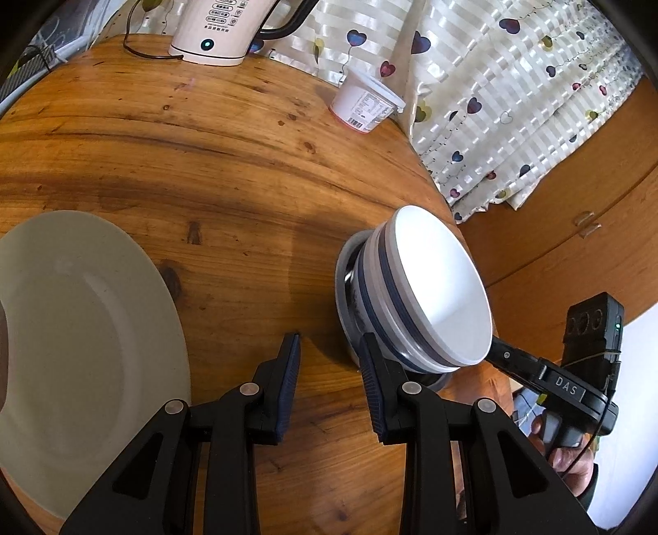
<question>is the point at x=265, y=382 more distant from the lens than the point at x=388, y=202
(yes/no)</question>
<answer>no</answer>
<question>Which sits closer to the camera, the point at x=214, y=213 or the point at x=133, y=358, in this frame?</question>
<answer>the point at x=133, y=358</answer>
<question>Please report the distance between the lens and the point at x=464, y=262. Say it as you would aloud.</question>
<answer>eighteen centimetres</answer>
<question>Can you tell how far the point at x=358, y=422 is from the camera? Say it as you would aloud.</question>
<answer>fifteen centimetres</answer>
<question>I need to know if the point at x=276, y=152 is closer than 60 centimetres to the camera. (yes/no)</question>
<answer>yes</answer>
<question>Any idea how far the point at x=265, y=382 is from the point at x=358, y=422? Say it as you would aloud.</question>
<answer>ten centimetres</answer>
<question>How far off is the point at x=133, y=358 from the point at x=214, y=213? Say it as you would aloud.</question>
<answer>twelve centimetres</answer>
